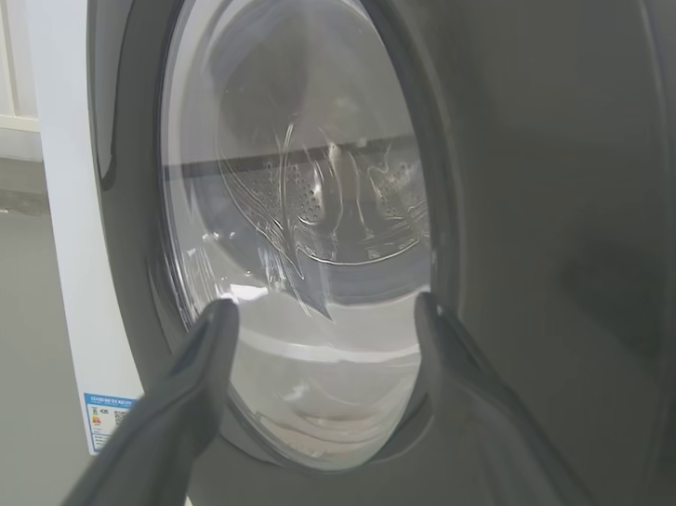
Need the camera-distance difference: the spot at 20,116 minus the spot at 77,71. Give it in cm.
88.6 cm

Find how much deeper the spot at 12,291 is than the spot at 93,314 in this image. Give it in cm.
44.8 cm

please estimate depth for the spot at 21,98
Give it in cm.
126.1 cm

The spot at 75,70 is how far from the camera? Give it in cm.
40.2 cm

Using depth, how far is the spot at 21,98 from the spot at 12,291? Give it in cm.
62.2 cm

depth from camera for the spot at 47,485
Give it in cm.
58.9 cm

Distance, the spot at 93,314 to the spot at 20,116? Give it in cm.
109.3 cm

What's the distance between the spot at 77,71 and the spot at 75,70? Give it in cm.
0.2 cm

